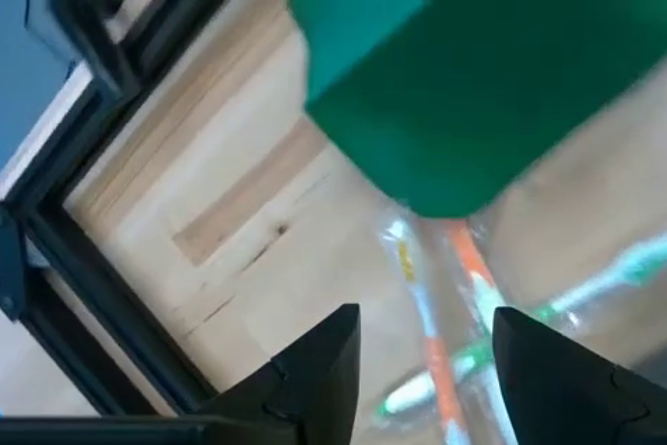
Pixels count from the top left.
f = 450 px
lateral/vertical alignment correction for the loose toothbrushes located at [442, 367]
right: 2.2 cm, down: 9.6 cm
how far to the black frame rail located at [80, 272] from the fingertips
28.0 cm
Distance from the jaw tips to the loose toothbrushes located at [442, 367] along the approach axis?
13.1 cm
